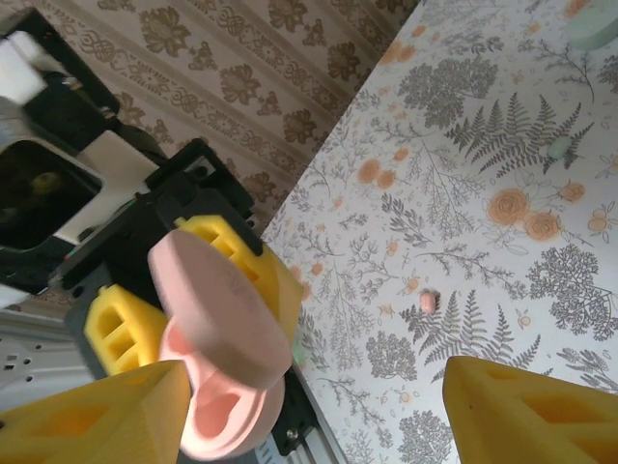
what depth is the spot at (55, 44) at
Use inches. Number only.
7.4
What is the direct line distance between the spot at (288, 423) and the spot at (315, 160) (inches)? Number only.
16.4
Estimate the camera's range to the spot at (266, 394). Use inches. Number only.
4.4
